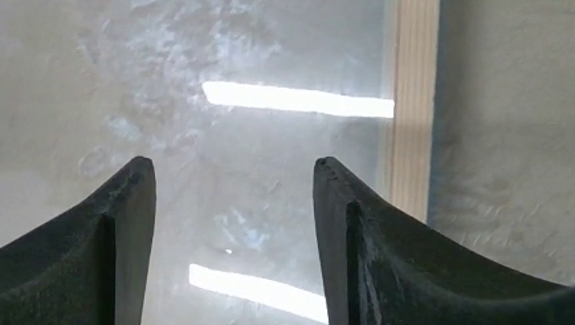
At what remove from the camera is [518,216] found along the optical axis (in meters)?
0.208

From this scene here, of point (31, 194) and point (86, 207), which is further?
point (31, 194)

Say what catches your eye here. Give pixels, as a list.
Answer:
- glass (232, 167)

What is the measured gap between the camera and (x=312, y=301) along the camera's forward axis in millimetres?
237

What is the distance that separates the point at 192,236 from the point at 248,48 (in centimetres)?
8.4

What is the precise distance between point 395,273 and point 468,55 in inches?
5.71

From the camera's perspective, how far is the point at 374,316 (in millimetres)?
87

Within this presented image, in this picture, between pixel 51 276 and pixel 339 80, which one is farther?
pixel 339 80

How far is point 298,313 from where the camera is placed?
239mm

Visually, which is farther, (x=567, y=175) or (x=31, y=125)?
(x=31, y=125)

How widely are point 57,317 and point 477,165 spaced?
0.170 metres

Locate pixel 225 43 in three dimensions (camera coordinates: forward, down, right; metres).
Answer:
(0.232, -0.049, -0.026)

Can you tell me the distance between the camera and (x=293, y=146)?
0.230 meters

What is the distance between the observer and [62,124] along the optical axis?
26.4 centimetres

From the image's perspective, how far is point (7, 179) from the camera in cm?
27.9

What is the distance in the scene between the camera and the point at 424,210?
204 millimetres

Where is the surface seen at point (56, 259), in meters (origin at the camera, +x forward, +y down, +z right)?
(0.081, 0.014, -0.033)

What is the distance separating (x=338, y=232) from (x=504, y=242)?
117mm
